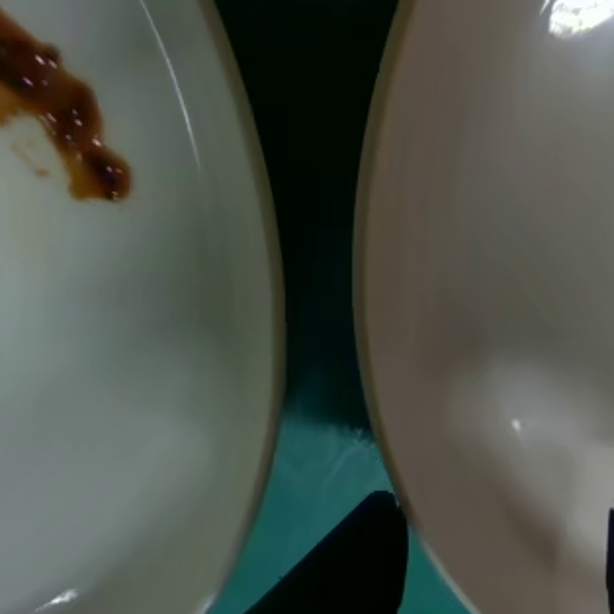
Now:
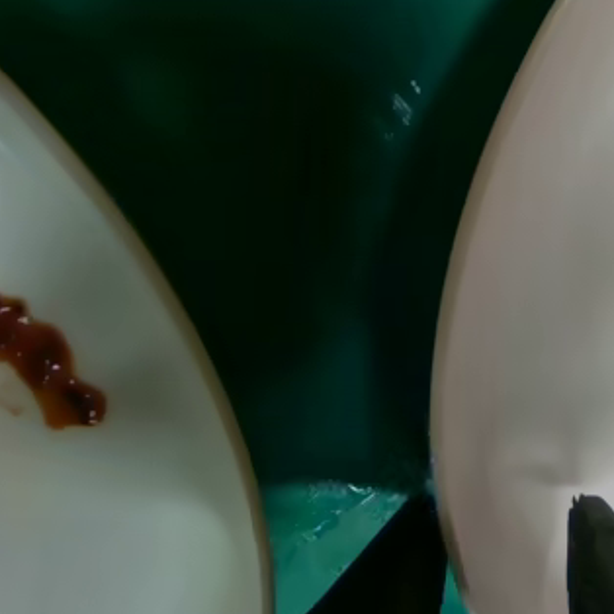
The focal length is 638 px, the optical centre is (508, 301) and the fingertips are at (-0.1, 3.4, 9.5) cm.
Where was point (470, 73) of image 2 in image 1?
out of view
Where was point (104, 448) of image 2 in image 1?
[124, 229]
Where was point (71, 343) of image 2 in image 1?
[101, 106]
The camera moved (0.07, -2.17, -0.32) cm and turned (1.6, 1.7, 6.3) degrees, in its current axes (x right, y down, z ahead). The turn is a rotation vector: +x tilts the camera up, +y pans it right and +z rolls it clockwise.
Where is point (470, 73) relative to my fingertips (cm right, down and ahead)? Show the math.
In image 1: out of view, so can't triangulate
Estimated depth ≈ 8.1 cm
Right of the camera = (x - centre x) · depth / focal length = (470 - 508) · 8.1 / 638 = -0.5 cm
Down from the camera = (y - centre y) · depth / focal length = (73 - 301) · 8.1 / 638 = -2.9 cm
Offset = (right, down, depth) - fingertips = (-0.5, -2.9, 8.1) - (-0.1, 3.4, 9.5) = (-0.4, -6.3, -1.4) cm
Is that point where the fingertips would close? no
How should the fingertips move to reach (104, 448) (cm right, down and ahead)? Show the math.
In image 1: (124, 229)
Lens distortion: small
With the camera's turn undone = (124, 229) rotated by (-1.6, -1.7, -6.3) degrees = (94, 290)
Shift in y = 290 - 448 = -158 px
Pixels from centre = 290 - 301 = -11 px
Depth = (focal length · move down - pixels from centre · move ahead) / shift = (638 · (-2.17) - (-11) · (-0.32)) / (-158) = (-1384.46 - 3.52) / (-158) = -1387.98 / (-158) = 8.8 cm
Right of the camera = (x - centre x) · depth / focal length = (104 - 508) · 8.8 / 638 = -5.6 cm
Down from the camera = (y - centre y) · depth / focal length = (448 - 301) · 8.8 / 638 = 2.0 cm
Offset = (right, down, depth) - fingertips = (-5.6, 2.0, 8.8) - (-0.1, 3.4, 9.5) = (-5.5, -1.4, -0.7) cm
Is that point where the fingertips would close? no
